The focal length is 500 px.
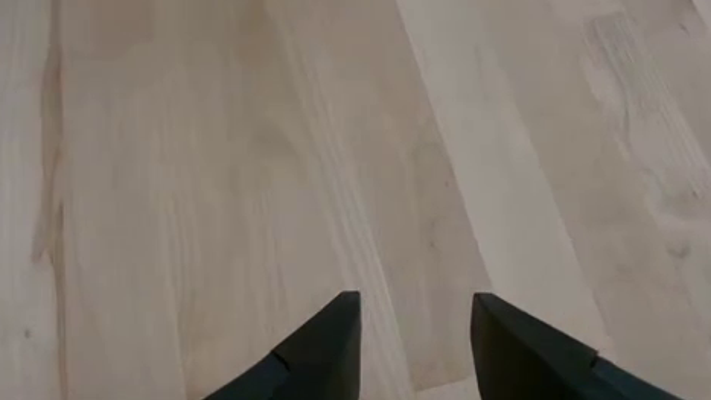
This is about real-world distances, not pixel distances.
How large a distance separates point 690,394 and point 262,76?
0.858 feet

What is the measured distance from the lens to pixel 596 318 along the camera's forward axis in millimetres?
224

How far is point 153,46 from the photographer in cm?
28.1

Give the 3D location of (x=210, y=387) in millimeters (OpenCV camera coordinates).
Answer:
(-61, 79, 206)

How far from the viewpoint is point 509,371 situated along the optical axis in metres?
0.080

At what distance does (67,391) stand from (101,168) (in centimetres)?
10.5

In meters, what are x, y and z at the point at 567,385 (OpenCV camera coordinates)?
(0.028, 0.024, 0.062)

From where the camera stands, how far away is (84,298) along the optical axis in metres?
0.221

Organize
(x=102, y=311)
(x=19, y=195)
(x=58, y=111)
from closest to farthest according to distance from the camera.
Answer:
(x=102, y=311) → (x=19, y=195) → (x=58, y=111)

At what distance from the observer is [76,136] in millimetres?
255

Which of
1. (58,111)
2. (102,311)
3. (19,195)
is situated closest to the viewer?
(102,311)

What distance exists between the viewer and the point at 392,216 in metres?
0.244

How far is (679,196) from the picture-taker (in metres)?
0.254

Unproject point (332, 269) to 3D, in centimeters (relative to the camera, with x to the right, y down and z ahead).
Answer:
(-1.1, 3.3, 23.1)

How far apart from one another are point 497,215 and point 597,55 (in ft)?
0.423

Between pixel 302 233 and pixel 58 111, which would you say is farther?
pixel 58 111

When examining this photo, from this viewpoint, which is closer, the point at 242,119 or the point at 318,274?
the point at 318,274

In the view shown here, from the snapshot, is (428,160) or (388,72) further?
(388,72)

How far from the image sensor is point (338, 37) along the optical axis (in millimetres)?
290

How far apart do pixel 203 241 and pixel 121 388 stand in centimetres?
7.1

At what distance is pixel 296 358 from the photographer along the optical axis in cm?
7.1

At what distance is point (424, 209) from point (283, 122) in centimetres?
8.7
